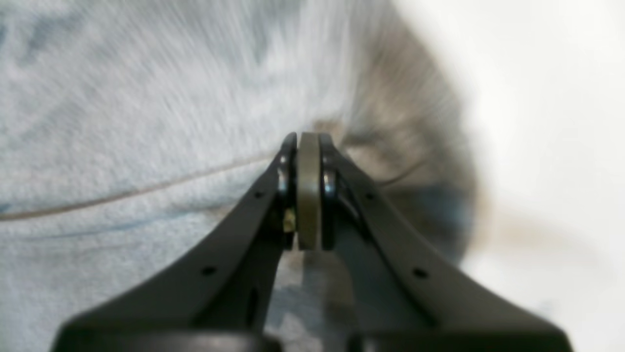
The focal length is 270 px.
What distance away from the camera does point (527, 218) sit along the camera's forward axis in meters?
0.130

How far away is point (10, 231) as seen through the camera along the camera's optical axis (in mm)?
203

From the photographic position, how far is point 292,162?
0.330ft

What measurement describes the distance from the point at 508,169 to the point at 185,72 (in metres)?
0.188

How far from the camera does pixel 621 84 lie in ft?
0.379

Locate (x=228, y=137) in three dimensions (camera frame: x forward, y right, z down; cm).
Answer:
(16.3, -5.2, -2.4)

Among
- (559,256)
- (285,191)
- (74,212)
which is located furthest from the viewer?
(74,212)

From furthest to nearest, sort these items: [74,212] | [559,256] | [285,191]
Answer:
1. [74,212]
2. [559,256]
3. [285,191]

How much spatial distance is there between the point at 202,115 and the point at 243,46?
0.048 meters

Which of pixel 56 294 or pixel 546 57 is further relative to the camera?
pixel 56 294

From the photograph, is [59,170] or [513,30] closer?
[513,30]

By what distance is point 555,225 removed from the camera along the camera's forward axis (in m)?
0.127

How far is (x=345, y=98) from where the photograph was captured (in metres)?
0.144

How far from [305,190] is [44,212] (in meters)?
0.226

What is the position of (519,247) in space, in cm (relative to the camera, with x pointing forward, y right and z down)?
(13.1, 10.2, 3.5)

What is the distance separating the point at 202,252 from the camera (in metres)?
0.063

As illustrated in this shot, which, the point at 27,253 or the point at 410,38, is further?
the point at 27,253

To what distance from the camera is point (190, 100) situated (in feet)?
0.547

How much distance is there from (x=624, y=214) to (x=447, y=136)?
0.086m

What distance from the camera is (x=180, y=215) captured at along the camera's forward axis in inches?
6.80

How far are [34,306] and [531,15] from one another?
0.373m

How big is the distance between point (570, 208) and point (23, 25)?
0.366 m

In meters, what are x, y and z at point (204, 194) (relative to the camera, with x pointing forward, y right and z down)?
(0.168, -0.069, 0.011)
